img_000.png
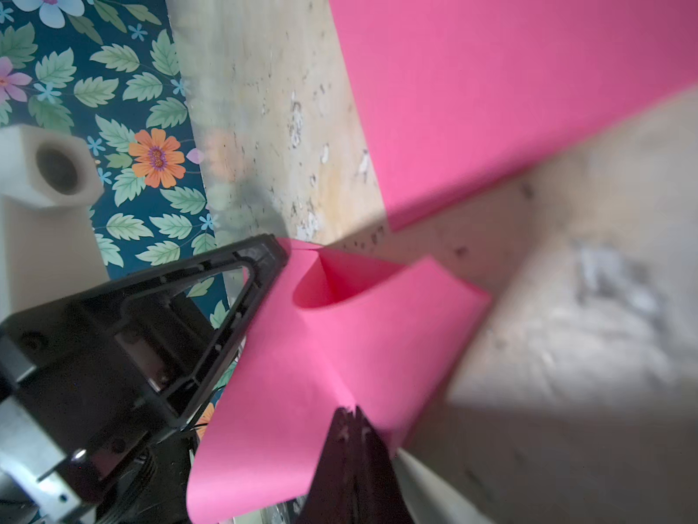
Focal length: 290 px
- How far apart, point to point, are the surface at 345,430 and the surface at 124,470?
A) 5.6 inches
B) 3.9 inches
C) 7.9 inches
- B)
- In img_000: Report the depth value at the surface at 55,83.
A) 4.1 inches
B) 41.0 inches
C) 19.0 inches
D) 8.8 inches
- C)
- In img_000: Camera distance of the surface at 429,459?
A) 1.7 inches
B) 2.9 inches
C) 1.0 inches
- B)
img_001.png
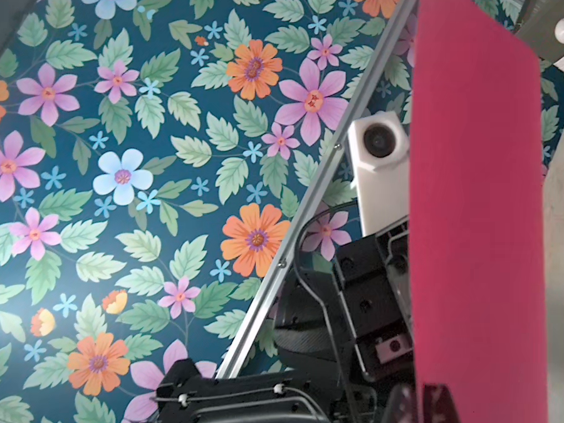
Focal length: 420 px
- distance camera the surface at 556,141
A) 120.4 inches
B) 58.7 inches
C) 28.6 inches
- C)
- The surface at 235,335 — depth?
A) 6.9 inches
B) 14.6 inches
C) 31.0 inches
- C)
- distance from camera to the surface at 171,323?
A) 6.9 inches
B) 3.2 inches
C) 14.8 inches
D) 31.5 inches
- D)
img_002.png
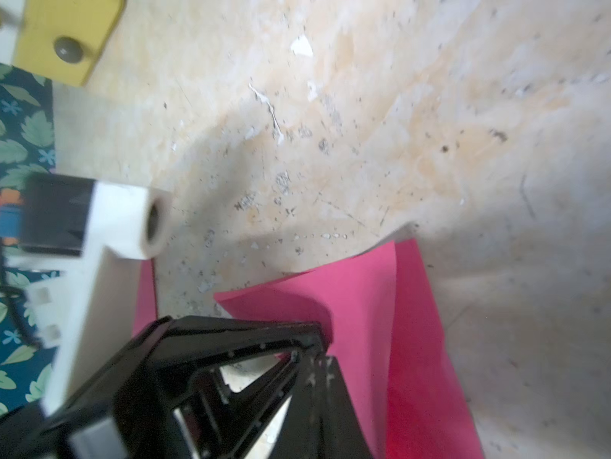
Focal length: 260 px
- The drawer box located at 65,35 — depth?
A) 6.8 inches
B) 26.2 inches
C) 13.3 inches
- C)
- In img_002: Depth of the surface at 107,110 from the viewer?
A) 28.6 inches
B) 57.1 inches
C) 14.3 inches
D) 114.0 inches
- C)
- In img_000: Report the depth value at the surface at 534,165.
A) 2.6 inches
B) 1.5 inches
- B)
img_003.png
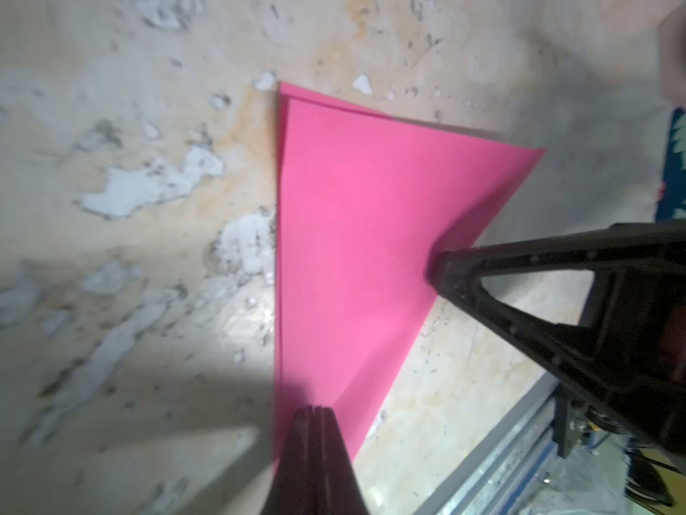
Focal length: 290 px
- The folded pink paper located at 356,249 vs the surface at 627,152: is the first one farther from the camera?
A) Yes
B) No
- B)
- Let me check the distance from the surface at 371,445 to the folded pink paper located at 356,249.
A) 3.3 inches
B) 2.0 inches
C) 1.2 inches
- A)
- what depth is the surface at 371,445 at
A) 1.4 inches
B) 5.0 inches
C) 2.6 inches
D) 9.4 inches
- B)
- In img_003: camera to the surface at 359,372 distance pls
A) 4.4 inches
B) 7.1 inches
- A)
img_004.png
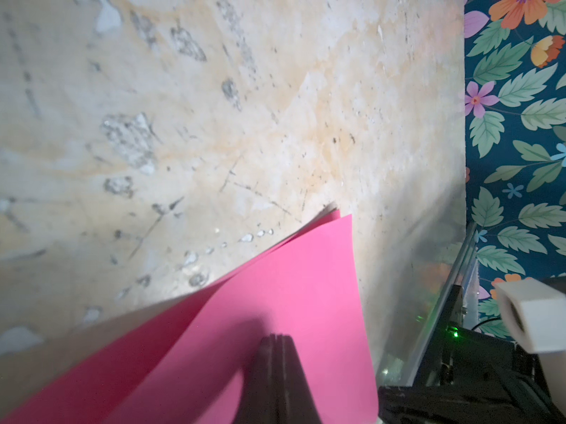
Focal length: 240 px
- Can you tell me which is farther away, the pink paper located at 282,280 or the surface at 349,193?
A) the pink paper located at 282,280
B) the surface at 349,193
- B)
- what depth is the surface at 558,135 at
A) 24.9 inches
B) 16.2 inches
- B)
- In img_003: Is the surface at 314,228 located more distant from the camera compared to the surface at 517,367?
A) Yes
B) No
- B)
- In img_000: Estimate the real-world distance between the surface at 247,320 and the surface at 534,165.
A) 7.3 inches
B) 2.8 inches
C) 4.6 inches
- C)
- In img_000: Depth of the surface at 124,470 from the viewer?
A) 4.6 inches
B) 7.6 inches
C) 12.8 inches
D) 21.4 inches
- A)
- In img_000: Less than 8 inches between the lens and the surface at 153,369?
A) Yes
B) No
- A)
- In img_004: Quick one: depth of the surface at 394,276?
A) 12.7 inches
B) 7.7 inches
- B)
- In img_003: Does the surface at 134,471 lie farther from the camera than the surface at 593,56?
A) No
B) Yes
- A)
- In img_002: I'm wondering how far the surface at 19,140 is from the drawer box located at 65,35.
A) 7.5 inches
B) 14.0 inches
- B)
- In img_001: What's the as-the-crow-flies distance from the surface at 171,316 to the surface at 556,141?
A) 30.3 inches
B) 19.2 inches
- A)
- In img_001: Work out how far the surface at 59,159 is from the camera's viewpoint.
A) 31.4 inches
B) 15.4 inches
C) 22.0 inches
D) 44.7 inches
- A)
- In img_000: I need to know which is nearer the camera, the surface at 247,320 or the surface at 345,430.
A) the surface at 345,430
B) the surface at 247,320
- A)
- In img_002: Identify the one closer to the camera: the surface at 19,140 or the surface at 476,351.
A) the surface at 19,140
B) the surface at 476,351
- B)
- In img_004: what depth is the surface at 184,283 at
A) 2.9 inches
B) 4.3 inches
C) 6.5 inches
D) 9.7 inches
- A)
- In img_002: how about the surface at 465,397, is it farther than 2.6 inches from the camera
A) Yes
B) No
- A)
